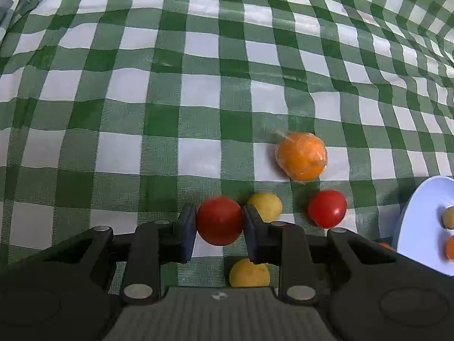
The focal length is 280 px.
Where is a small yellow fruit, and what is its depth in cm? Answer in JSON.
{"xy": [244, 274], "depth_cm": 16.4}
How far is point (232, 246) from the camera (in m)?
0.19
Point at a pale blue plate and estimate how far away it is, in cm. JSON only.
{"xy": [419, 237], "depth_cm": 21.6}
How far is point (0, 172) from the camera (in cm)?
15.9
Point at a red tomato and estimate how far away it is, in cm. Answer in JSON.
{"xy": [219, 217], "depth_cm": 14.1}
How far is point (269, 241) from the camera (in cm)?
9.7
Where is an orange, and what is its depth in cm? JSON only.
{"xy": [302, 156], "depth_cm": 19.9}
